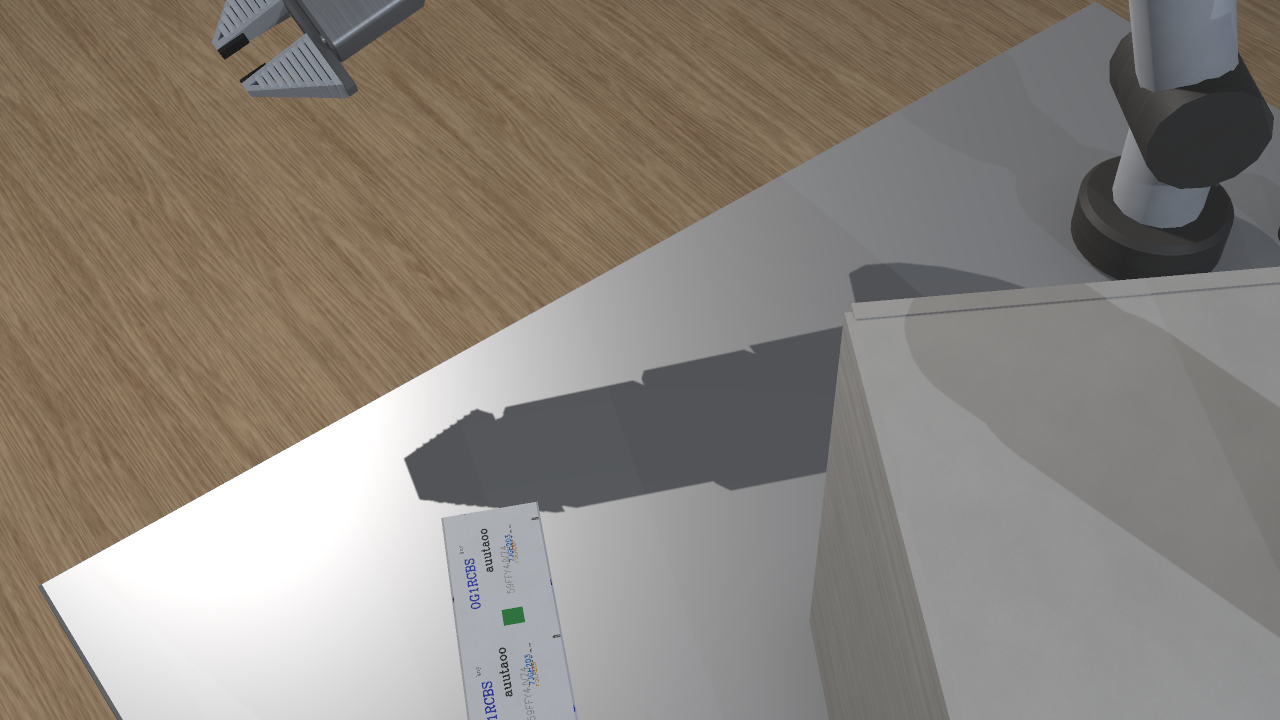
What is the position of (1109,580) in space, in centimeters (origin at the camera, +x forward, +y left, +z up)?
(51.1, -15.9, -7.5)

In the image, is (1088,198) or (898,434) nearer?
(898,434)

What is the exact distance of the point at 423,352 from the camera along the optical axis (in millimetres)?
1855

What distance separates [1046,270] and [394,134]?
4.504ft

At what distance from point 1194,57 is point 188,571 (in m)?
0.598

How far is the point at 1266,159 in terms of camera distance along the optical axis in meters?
0.991

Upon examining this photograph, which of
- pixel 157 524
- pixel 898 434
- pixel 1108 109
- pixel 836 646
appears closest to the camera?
pixel 898 434

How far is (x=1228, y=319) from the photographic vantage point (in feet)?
1.934

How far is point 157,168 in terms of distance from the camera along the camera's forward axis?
2.098 m

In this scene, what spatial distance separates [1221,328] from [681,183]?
4.899 ft

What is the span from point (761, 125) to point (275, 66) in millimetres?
1399

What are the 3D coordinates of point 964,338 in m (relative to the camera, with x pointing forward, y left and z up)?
(0.586, -0.126, 0.008)

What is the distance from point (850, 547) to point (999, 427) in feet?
0.330

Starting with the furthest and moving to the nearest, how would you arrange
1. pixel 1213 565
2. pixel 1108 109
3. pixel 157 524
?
pixel 1108 109, pixel 157 524, pixel 1213 565

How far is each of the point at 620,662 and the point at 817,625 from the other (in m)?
0.099

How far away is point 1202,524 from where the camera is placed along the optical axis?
1.723ft

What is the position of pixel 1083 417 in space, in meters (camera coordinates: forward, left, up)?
(0.558, -0.164, -0.021)

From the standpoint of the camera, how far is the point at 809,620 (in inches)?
30.09

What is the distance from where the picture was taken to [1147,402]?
0.562m

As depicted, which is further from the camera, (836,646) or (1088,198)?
(1088,198)

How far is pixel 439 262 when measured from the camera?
1.960 metres

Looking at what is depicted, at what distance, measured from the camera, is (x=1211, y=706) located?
1.569 feet

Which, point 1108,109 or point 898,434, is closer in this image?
point 898,434
